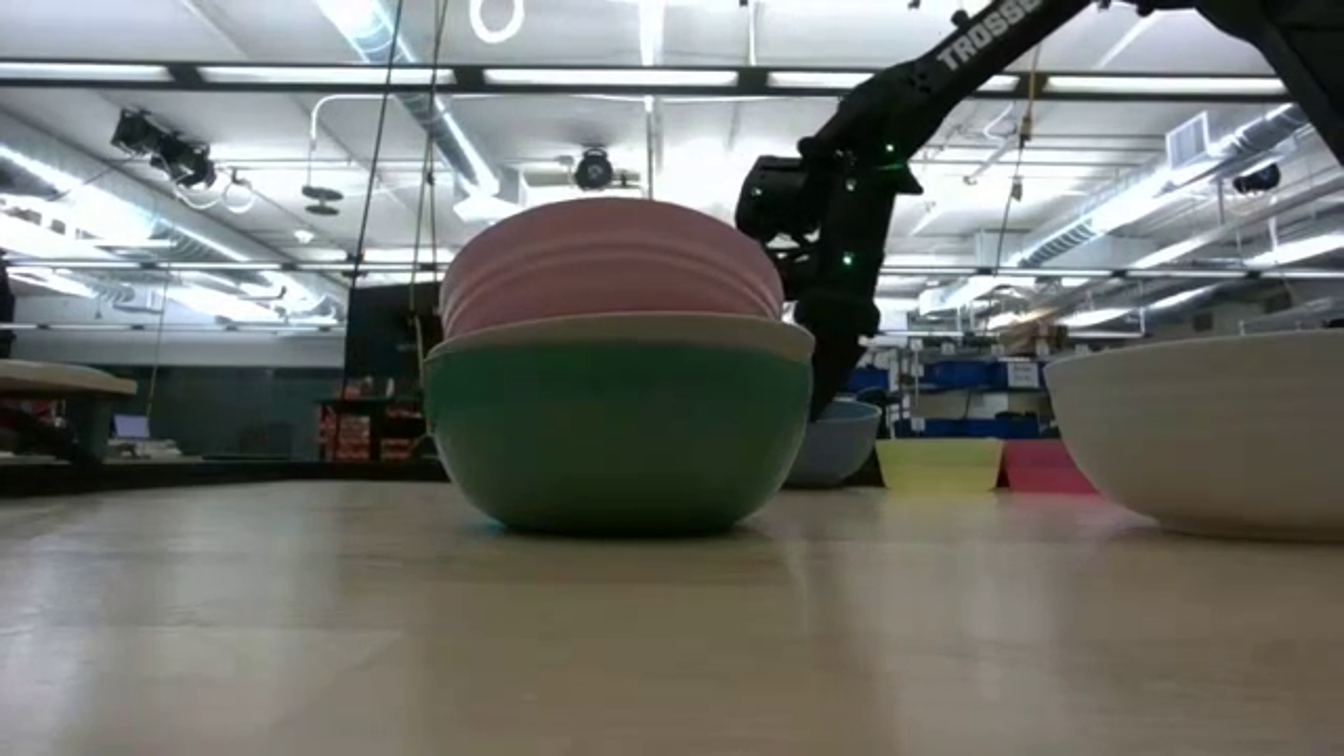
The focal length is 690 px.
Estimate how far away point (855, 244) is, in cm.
55.6
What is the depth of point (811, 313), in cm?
50.0
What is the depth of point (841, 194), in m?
0.56
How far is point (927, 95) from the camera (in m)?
0.54
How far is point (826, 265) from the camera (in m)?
0.56
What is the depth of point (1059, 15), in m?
0.52
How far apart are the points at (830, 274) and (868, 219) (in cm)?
5.3
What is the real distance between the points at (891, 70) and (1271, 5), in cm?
23.3
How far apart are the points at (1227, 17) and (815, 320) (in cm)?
34.3
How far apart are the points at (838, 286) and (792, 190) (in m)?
0.10
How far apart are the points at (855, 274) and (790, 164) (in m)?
0.13
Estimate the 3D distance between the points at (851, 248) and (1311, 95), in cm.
29.3
